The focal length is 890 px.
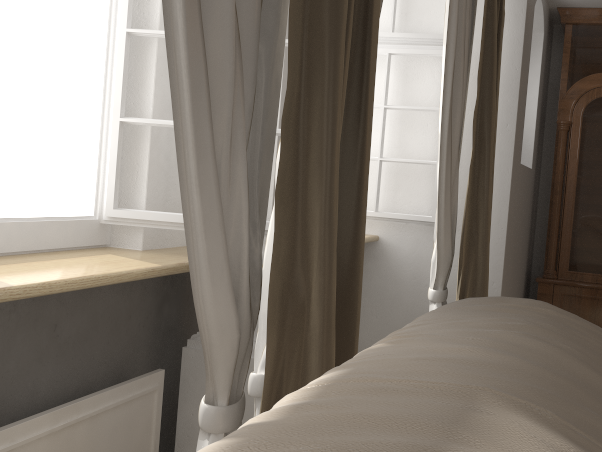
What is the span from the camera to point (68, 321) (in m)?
2.42

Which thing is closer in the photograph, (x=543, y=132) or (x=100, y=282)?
(x=100, y=282)

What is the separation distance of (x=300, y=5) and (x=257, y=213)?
0.41m

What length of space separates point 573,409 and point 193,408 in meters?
2.17

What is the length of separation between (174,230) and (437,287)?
4.87 feet

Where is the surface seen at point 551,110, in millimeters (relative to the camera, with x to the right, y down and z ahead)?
(1782, -822, 6307)

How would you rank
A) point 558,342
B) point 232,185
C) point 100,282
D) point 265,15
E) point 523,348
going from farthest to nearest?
point 100,282, point 265,15, point 232,185, point 558,342, point 523,348

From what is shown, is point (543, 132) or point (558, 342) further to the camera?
point (543, 132)

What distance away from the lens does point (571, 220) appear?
5.74 meters

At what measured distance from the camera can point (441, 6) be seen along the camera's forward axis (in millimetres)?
4548

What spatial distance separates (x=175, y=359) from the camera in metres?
3.08

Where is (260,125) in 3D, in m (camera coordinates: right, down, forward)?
(-0.08, -0.20, 1.76)

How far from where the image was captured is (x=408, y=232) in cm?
463

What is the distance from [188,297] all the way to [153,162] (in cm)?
57

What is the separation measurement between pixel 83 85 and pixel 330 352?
1.44 metres

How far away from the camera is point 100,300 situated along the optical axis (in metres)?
2.57

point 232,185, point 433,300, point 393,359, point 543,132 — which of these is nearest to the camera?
point 393,359

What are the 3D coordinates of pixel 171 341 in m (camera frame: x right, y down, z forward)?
(-0.44, 0.39, 3.03)

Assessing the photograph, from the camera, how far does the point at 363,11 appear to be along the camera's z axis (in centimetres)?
198

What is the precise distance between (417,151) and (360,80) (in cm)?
267

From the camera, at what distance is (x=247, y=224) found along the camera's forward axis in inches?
63.1

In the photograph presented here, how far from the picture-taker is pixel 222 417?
1.70m

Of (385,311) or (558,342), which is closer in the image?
(558,342)
